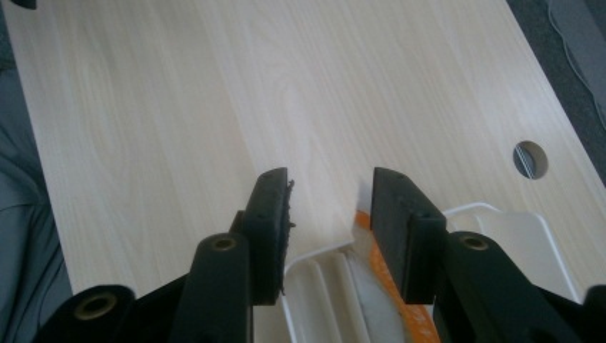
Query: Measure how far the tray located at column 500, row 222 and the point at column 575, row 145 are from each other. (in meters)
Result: Best guess: 0.211 meters.
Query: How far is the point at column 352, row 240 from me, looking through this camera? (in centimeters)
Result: The depth is 31.8 centimeters.
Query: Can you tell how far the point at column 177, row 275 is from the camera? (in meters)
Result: About 0.294 meters.
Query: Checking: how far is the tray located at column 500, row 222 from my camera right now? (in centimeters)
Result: That's 29.5 centimeters.
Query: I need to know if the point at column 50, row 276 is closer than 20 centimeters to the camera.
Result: no
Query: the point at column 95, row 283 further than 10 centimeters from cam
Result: yes
